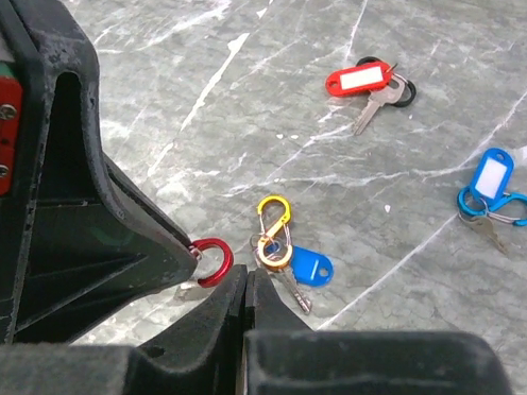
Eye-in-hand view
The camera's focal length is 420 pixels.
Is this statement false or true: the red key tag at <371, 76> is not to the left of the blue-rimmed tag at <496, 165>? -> false
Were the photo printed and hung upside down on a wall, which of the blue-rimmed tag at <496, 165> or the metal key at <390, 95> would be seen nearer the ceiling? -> the blue-rimmed tag
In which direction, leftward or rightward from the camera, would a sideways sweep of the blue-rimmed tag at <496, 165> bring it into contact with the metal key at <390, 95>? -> leftward
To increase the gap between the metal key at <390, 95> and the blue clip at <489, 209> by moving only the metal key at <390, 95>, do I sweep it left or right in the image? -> left
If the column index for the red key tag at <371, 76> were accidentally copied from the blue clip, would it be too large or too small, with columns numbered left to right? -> too large
